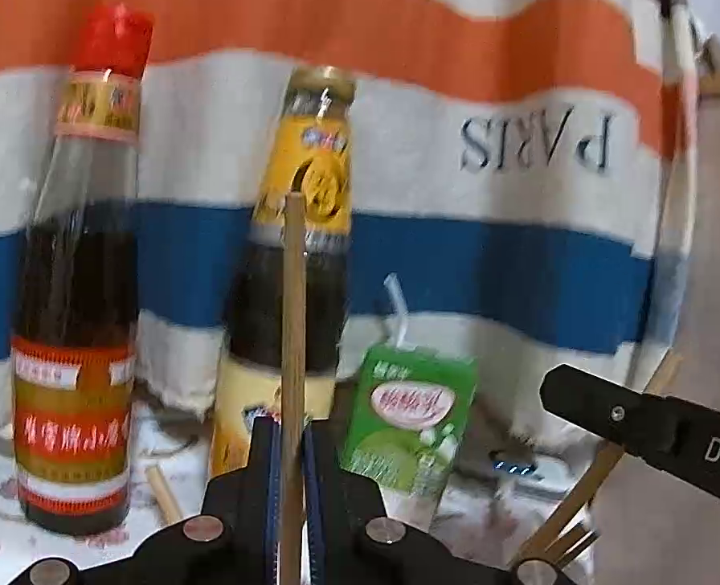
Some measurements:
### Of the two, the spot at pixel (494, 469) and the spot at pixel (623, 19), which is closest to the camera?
The spot at pixel (623, 19)

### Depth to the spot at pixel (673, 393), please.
314mm

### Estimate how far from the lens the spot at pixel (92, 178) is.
189mm

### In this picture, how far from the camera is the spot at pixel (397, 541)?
78mm

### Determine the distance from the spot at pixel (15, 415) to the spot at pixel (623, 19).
403mm

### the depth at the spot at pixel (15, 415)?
187mm

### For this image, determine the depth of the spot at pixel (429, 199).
309mm

